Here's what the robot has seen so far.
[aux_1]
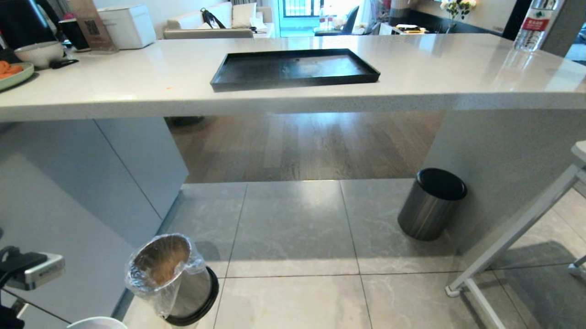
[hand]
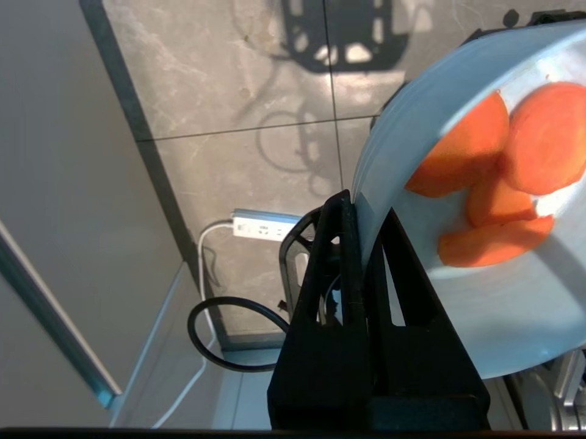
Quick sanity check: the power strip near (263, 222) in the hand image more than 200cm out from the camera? No
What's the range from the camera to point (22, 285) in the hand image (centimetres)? 45.6cm
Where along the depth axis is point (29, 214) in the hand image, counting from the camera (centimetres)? 47.3cm
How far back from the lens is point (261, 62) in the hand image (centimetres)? 72.1cm
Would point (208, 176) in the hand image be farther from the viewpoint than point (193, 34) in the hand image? Yes
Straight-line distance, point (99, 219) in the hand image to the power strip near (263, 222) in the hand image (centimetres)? 35.9cm
